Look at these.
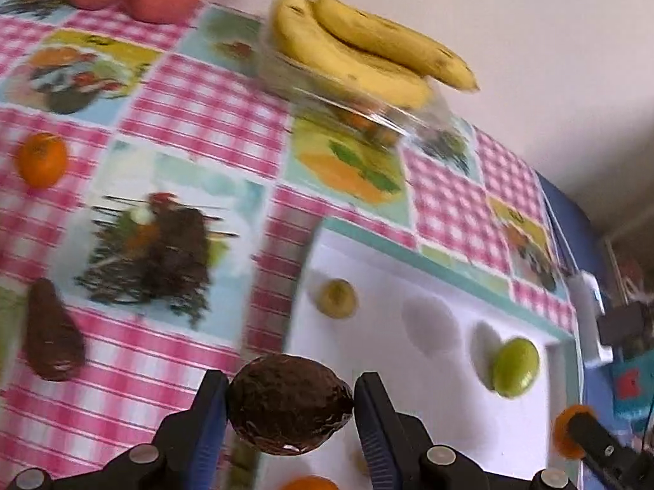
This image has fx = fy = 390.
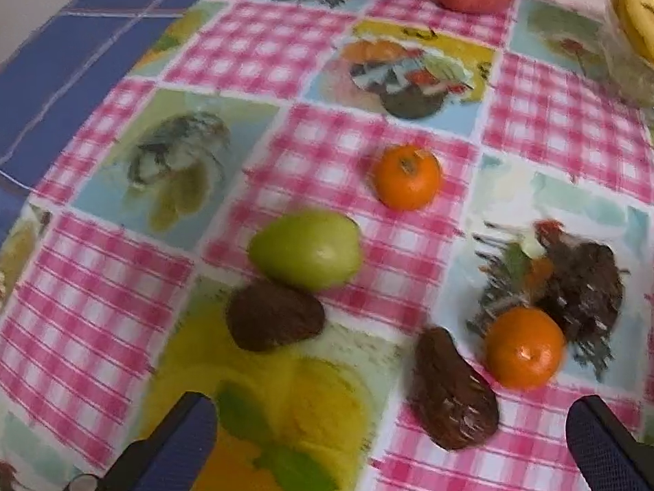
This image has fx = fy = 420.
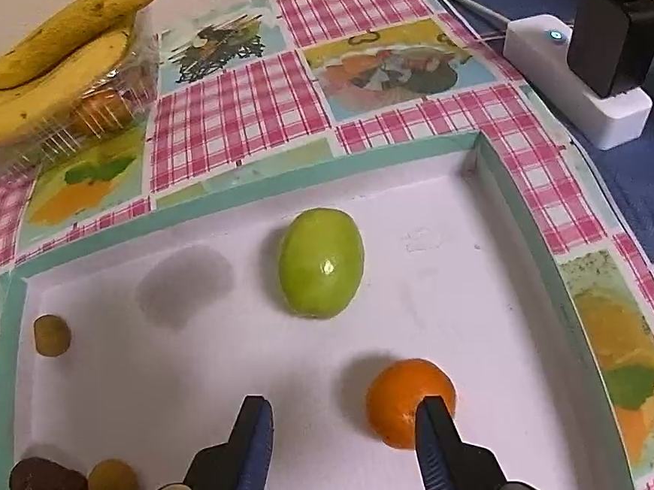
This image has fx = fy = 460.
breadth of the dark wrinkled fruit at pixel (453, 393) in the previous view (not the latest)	3.1 cm.
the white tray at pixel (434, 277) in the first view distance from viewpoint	27.6 cm.
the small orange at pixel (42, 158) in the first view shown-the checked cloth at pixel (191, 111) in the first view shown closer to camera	The small orange.
